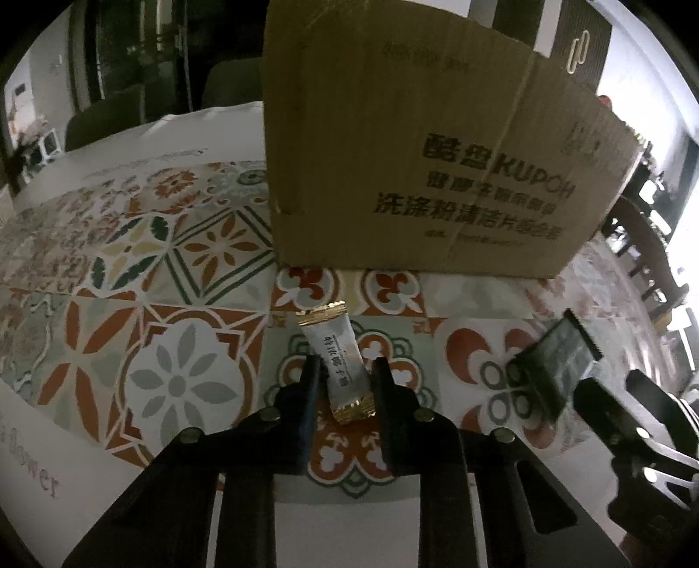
From the lens, the tall cardboard box at pixel (420, 166) is about 10 cm away.
Comparing point (525, 396) and point (140, 256), the more distant object is point (140, 256).
From the lens, point (430, 233) is about 14 cm away.
As the crow flies, the tall cardboard box at pixel (420, 166) to point (223, 309) is 13 cm.
Comparing point (399, 274) and point (437, 379), the more distant object is point (399, 274).
Point (399, 274) and point (525, 396) are 11 cm apart.
Seen from the camera, point (293, 417) lies at a depth of 8 cm.
